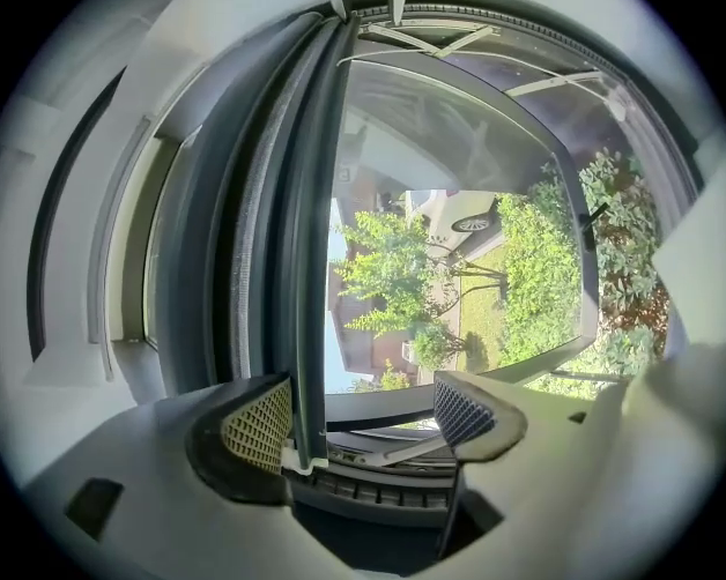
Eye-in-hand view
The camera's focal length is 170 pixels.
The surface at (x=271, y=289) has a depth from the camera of 8 cm.
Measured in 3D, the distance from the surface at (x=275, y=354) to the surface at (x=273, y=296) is 3 cm.
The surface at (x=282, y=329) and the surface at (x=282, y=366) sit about 2 cm from each other.
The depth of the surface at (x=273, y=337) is 8 cm.
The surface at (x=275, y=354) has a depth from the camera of 8 cm.
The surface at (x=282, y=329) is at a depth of 8 cm.
